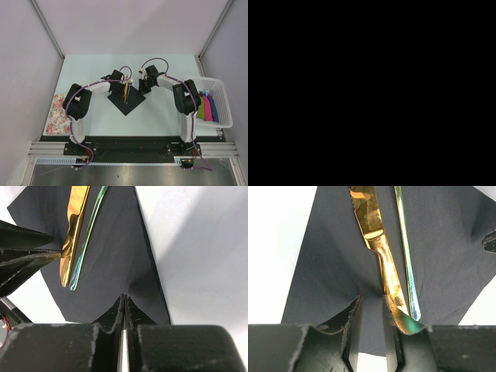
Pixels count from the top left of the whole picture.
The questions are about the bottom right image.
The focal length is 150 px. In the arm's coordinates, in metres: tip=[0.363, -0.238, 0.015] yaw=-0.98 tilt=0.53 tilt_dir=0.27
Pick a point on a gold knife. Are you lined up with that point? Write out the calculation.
Gold knife: pixel (375, 236)
Spot straight below the gripper: (370, 295)
Offset right in the image ≈ 0.004 m
Offset up in the image ≈ 0.059 m
Image right, in the arm's axes = (cos(yaw), sin(yaw)) = (cos(-0.98), sin(-0.98)) = (0.557, -0.830)
Image up, in the arm's axes = (-sin(yaw), cos(yaw)) = (0.830, 0.557)
Move = offset right × image right + offset up × image up = 0.004 × (0.557, -0.830) + 0.059 × (0.830, 0.557) = (0.051, 0.030) m
New position = tip + move = (0.363, -0.238) + (0.051, 0.030) = (0.414, -0.208) m
Length of the move = √(0.051² + 0.030²) = 0.059 m
Lined up (within 0.02 m)? 0.059 ≥ 0.02, so no
